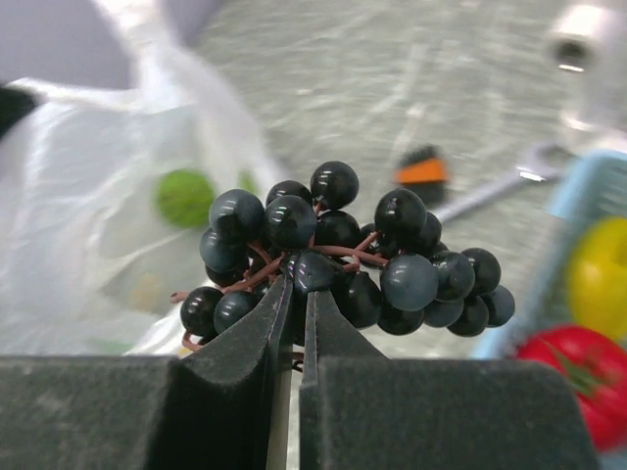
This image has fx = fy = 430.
<question>How far does the yellow oval fruit lie from the point of view of this shot? It may not be in the frame, in which case answer "missing".</question>
<answer>0.294 metres.</answer>
<question>The spot at (x=359, y=105) — depth?</question>
<answer>0.551 metres.</answer>
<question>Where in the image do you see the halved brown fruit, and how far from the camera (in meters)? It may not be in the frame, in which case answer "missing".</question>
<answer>missing</answer>
